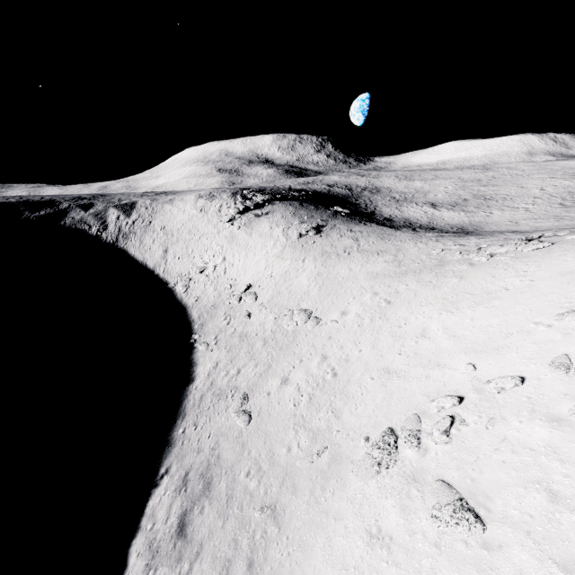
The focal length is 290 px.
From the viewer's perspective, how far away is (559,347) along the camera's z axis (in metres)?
11.2

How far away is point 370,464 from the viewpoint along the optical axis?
11.3 metres

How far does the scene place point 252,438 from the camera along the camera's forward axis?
16.4m

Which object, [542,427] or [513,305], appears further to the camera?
[513,305]

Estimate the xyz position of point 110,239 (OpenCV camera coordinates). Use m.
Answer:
(-28.17, -7.67, 45.88)

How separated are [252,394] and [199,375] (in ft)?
22.4

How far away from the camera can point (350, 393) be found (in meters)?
16.4

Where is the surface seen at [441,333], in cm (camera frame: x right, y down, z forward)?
(887, 266, 1655)

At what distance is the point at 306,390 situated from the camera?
18609mm

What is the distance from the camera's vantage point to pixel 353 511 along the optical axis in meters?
10.0

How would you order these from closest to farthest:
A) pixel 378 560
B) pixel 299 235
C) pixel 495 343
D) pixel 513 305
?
pixel 378 560 < pixel 495 343 < pixel 513 305 < pixel 299 235

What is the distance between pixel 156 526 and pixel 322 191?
69.2 meters

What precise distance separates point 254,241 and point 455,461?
122 feet

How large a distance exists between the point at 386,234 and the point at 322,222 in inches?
405

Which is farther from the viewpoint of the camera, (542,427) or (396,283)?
(396,283)

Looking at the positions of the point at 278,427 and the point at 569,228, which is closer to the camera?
the point at 278,427

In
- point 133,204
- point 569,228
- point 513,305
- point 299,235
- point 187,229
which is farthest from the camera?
point 133,204

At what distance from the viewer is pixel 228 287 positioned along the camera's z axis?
37312mm

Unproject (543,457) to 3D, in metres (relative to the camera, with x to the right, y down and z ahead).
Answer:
(7.29, 4.86, 8.20)

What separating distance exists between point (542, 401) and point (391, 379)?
21.7ft

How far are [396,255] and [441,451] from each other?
77.0 feet

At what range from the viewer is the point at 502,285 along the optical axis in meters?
17.5

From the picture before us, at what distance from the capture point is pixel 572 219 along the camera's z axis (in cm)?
3400
